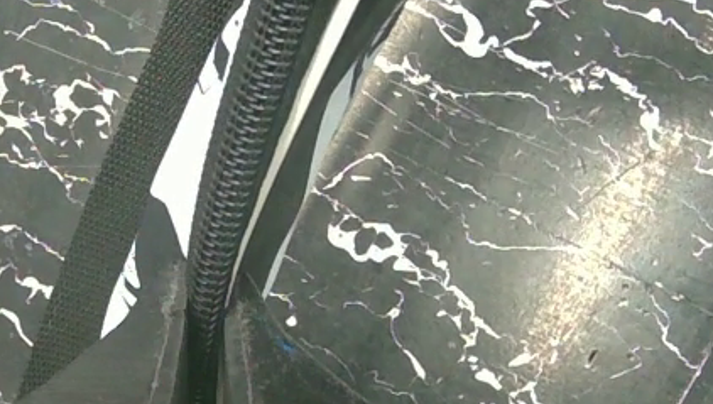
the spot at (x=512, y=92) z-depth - 42.6 centimeters
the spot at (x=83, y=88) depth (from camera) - 43.6 centimeters
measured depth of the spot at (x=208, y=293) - 11.6 centimeters
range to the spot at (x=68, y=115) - 43.5 centimeters
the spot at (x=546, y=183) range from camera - 42.3 centimeters
